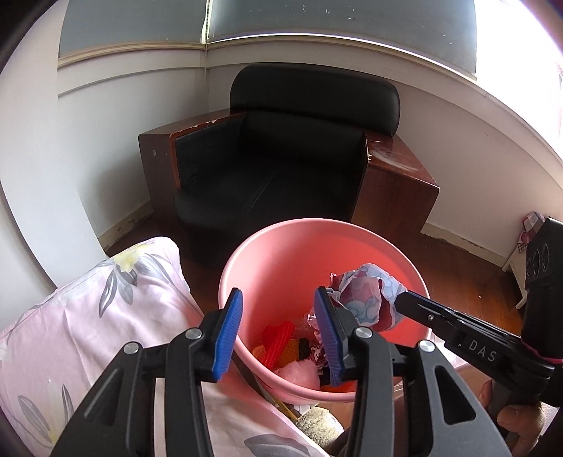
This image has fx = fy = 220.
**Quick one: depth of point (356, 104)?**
approximately 74.9 cm

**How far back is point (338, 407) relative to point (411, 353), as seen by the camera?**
approximately 40.4 cm

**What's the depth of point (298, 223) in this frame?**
approximately 28.0 cm

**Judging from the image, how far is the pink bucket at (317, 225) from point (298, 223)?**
approximately 2.7 cm

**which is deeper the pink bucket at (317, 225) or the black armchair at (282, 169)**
the black armchair

